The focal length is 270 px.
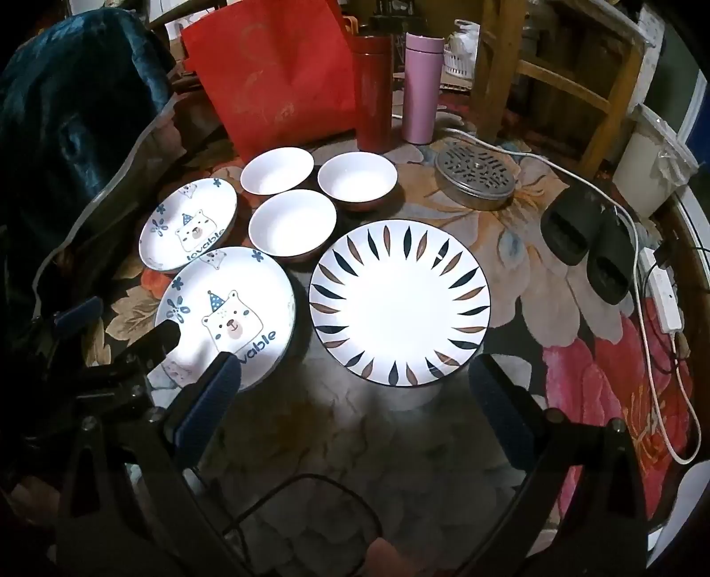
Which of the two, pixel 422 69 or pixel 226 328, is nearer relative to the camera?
pixel 226 328

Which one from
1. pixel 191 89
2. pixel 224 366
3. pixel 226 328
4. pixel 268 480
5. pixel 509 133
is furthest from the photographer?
pixel 191 89

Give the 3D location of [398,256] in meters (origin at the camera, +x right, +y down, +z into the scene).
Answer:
(0.060, -0.033, 0.337)

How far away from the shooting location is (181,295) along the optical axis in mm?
310

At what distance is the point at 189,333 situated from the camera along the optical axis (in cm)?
29.7

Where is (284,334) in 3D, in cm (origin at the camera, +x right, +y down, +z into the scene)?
(-7.1, 5.6, 28.5)

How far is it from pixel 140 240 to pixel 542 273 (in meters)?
0.621

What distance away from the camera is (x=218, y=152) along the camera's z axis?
0.505m

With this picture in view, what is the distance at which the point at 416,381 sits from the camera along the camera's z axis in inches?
9.54

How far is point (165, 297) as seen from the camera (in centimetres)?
29.1

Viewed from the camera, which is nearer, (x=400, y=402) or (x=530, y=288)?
(x=400, y=402)

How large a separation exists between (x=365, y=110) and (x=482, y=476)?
529 mm

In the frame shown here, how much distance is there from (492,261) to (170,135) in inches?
27.29

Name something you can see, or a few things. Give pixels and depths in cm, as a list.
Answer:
- round perforated lid (477,178): 36.3 cm
- bag (275,76): 32.6 cm
- table (377,444): 23.9 cm
- leaf-rimmed plate (400,302): 31.0 cm
- bear plate (189,229): 38.4 cm

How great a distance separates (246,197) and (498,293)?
1.340ft

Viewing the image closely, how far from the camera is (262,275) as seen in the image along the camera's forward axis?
322mm

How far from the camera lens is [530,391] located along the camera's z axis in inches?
9.75

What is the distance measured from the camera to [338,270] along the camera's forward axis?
324mm
